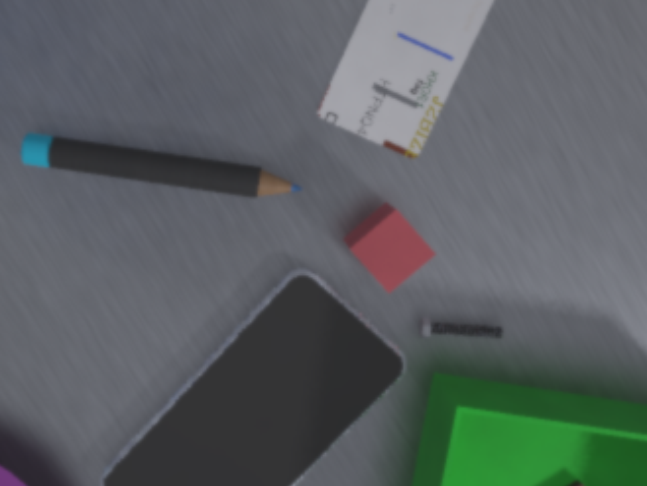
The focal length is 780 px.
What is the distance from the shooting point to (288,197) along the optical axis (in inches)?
15.25

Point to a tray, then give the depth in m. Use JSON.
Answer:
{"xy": [626, 479], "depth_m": 0.425}

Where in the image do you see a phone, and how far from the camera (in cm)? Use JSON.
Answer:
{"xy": [252, 420], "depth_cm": 39.7}

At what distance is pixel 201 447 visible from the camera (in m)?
0.40

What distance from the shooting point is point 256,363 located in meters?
0.39

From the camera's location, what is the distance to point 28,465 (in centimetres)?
39.9

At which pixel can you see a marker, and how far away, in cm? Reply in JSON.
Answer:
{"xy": [152, 166], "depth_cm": 36.3}

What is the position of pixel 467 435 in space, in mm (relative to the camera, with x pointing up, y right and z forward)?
(-99, 72, 414)

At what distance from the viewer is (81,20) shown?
363 millimetres

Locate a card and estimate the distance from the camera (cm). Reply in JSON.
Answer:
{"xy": [406, 54], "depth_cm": 38.0}

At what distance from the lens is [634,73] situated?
1.289 feet

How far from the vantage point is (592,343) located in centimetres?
41.4

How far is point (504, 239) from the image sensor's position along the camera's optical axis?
0.40 meters

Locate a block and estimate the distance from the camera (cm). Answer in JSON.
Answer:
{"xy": [388, 246], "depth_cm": 36.7}

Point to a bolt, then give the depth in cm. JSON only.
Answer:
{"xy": [457, 329], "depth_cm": 40.0}
